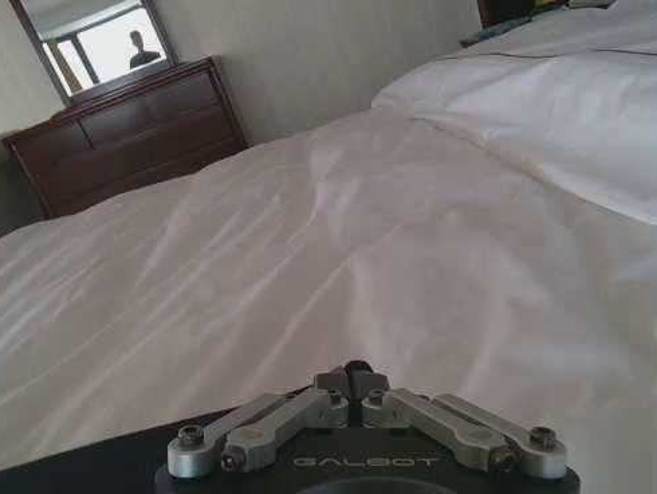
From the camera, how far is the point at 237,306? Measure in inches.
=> 20.7
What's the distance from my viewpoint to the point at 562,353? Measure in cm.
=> 32.4
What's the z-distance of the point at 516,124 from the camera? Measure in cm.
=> 73.8
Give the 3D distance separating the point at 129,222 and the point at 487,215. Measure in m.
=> 0.744
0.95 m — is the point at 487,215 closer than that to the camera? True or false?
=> True.
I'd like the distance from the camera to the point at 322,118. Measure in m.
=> 3.281
